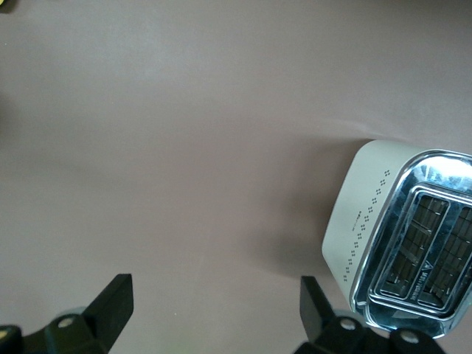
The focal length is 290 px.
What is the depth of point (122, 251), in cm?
56.5
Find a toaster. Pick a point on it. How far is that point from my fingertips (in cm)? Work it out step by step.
Where the fingertips would meet: pixel (219, 282), depth ≈ 16.4 cm
Toaster: pixel (397, 247), depth ≈ 35.8 cm
Forward = object depth - fingertip depth = 35.8 - 16.4 = 19.4 cm
Right of the fingertips ≈ 21.2 cm
Down from the fingertips ≈ 2.8 cm
Total distance = √(forward² + right² + down²) = √(19.4² + 21.2² + 2.8²) = 28.9 cm
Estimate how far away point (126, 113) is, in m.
0.508
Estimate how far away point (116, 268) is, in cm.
57.4
